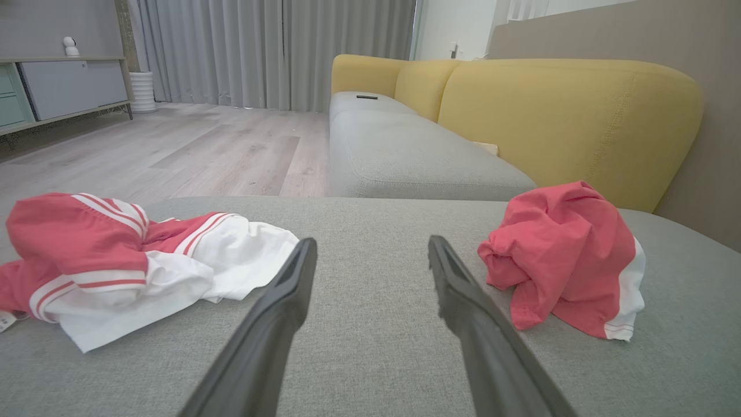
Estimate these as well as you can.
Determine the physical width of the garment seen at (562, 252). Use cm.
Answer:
16.1cm
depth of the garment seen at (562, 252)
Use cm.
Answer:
23.4cm
